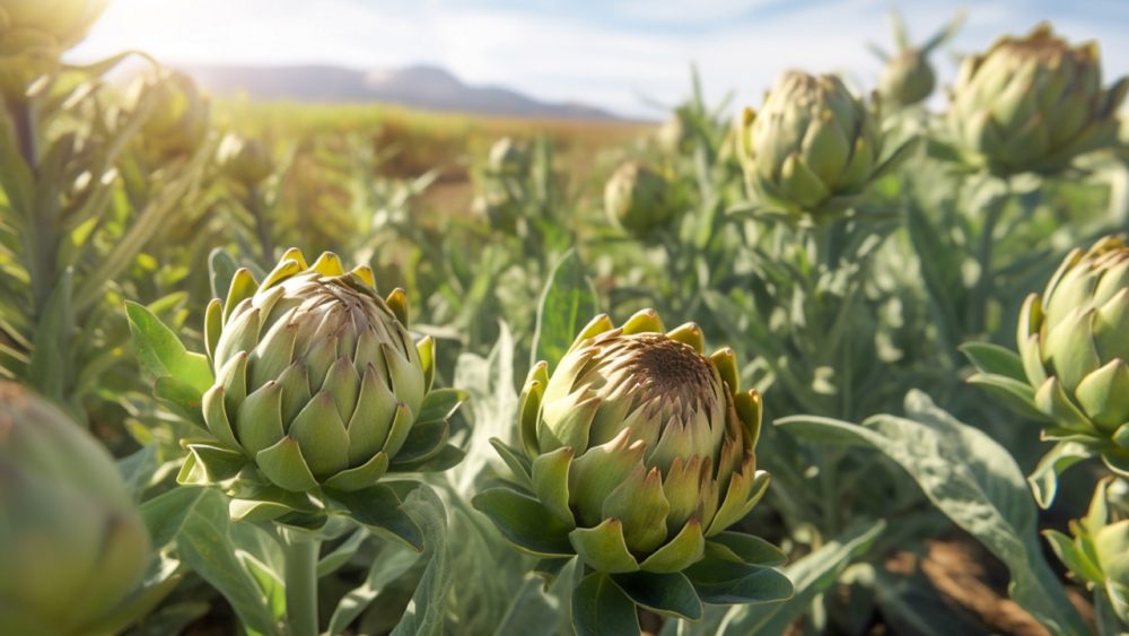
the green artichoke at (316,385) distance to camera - 46.4 cm.
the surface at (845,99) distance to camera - 69.2 cm.
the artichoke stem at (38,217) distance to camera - 66.3 cm.
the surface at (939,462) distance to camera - 63.8 cm.
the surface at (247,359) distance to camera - 46.4 cm.
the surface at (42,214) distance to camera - 66.4 cm.
